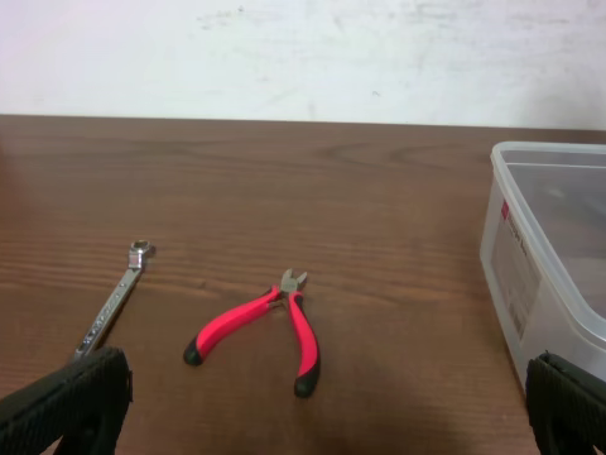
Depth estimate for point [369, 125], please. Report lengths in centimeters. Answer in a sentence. It's roughly 57.2 centimeters from the lens.
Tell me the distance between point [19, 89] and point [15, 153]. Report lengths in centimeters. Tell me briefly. Just about 14.4 centimeters.
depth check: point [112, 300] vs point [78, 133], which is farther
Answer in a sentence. Point [78, 133] lies farther out.
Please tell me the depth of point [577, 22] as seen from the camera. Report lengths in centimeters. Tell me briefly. Roughly 45.6 centimeters from the viewpoint.
